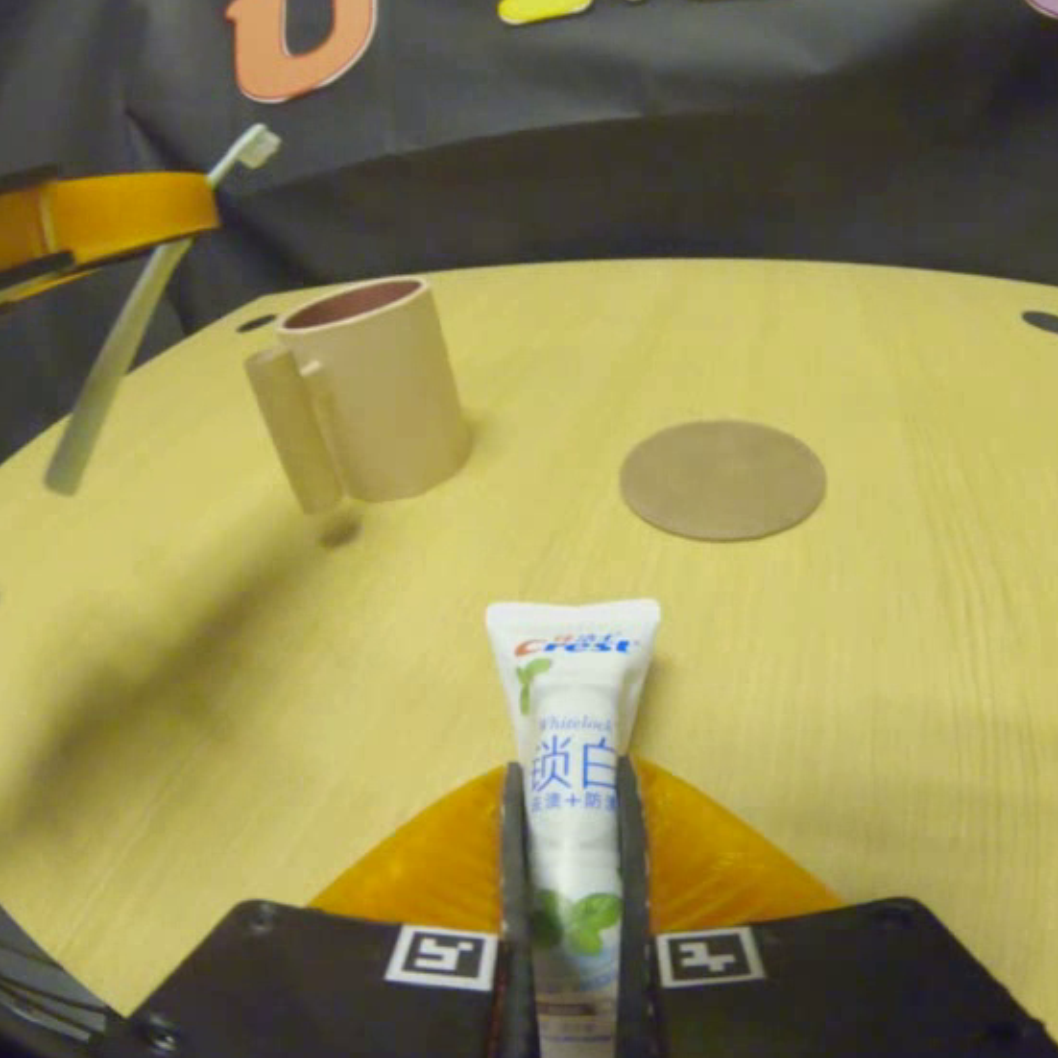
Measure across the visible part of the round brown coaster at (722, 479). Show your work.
True span ≈ 9.6 cm
Edge pixels: (619, 481), (826, 481)
Span in the image = 826 − 619 = 207 px
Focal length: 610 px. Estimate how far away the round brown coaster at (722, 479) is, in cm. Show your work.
Distance = focal length × true span / span in the image = 610 × 9.6 / 207 = 28.3 cm
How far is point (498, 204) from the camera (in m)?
0.652
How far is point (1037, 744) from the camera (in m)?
0.139
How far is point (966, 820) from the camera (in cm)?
12.7
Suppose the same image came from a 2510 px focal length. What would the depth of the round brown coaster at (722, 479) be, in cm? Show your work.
Distance = focal length × true span / span in the image = 2510 × 9.6 / 207 = 116.4 cm
